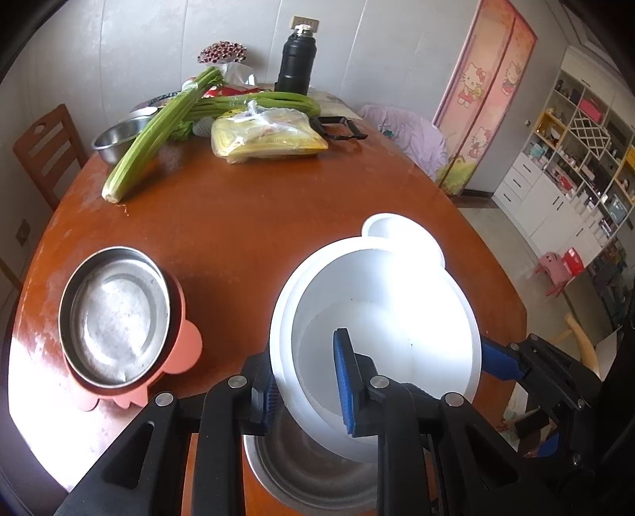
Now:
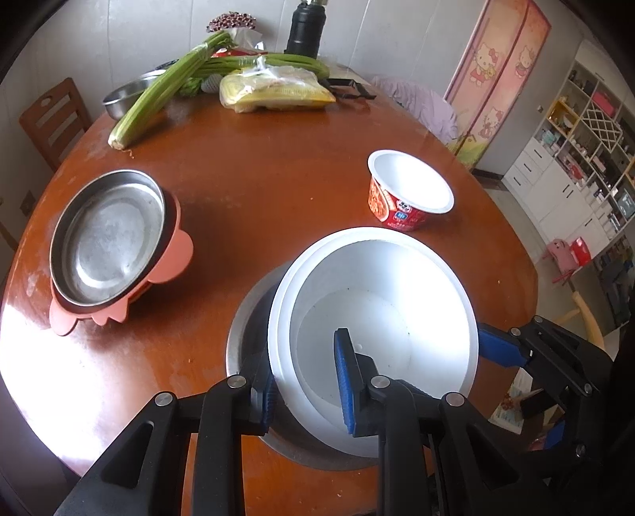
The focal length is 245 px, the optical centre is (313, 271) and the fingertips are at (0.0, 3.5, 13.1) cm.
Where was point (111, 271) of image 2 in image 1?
[123, 350]
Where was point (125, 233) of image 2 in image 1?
[131, 312]
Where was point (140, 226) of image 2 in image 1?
[145, 306]
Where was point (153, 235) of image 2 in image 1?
[160, 317]
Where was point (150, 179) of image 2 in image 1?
[149, 259]
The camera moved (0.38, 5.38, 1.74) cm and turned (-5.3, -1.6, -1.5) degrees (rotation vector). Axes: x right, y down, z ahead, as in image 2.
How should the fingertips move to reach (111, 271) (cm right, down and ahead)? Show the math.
In image 1: (123, 350)
Lens distortion: too large to triangulate
Depth by eye ~ 16.3 cm
Right of the camera ~ -17.9 cm
Down from the camera ~ 0.0 cm
From the fingertips = (right, down, depth) - fingertips = (-17.9, 0.0, 16.3) - (0.0, 3.5, 13.1) = (-17.9, -3.5, 3.2) cm
Between the fingers? no
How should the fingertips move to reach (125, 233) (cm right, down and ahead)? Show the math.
In image 1: (131, 312)
Lens distortion: too large to triangulate
Depth by eye ~ 17.7 cm
Right of the camera ~ -17.4 cm
Down from the camera ~ -3.5 cm
From the fingertips = (right, down, depth) - fingertips = (-17.4, -3.5, 17.7) - (0.0, 3.5, 13.1) = (-17.4, -7.0, 4.6) cm
Between the fingers? no
